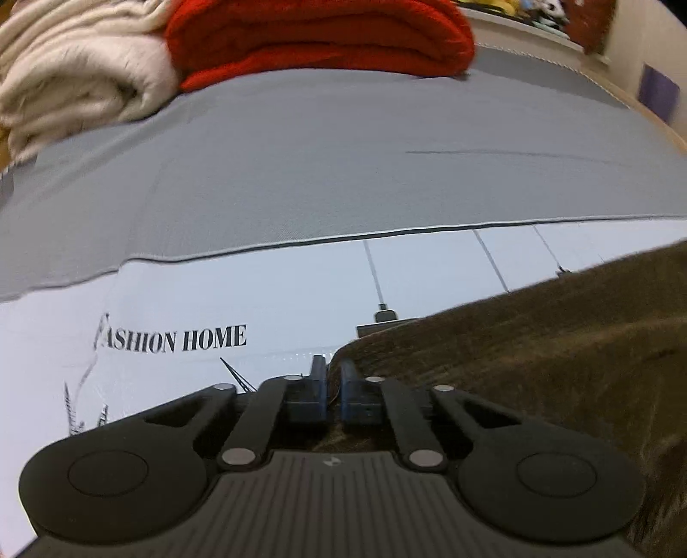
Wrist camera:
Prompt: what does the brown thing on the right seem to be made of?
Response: soft fabric

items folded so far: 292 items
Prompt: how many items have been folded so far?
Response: 292 items

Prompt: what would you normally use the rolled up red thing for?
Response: it looks like a blanket or towel, so it's for keeping warm or drying off.

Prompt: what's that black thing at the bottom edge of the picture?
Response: it's a robot gripper with two fingers.

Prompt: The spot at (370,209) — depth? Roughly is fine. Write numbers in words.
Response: Twenty-nine centimetres.

